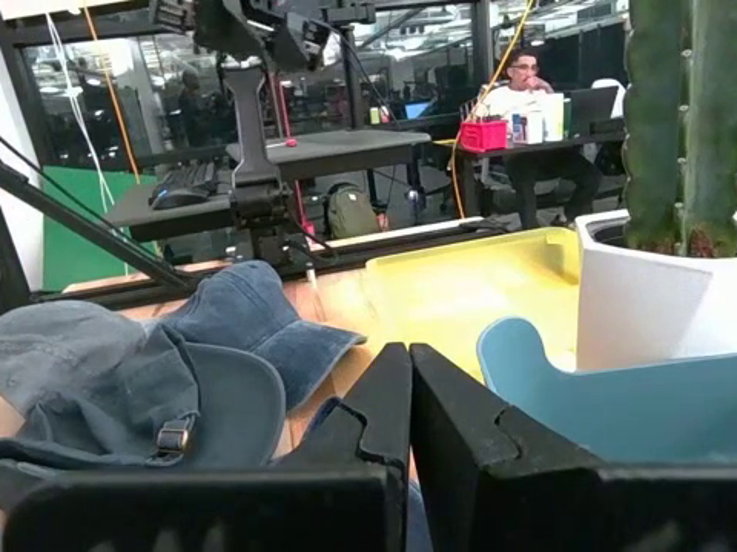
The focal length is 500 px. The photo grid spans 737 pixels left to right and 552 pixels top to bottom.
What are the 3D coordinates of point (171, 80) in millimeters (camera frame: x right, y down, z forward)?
(-1685, -1672, 4235)

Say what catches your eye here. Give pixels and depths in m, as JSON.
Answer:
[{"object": "desk", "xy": [541, 146], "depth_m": 2.627}, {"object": "person", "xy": [528, 80], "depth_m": 2.791}]

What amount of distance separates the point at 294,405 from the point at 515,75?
285.2cm

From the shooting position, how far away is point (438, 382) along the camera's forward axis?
0.083 metres

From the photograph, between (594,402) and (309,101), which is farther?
(309,101)

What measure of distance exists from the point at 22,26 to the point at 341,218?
3273mm

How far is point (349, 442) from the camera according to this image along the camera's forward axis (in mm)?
63

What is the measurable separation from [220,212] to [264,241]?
1.574ft

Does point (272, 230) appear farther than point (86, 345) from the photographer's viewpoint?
Yes

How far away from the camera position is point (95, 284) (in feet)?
2.795

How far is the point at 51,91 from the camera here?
429.2 centimetres

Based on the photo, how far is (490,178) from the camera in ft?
10.285

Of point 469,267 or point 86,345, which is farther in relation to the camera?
point 469,267

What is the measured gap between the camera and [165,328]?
448 millimetres

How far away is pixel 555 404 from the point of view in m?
0.300

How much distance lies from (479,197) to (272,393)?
306.7cm

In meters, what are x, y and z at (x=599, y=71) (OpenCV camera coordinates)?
(1.646, -1.461, 3.537)

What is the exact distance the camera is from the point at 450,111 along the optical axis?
3.789 m
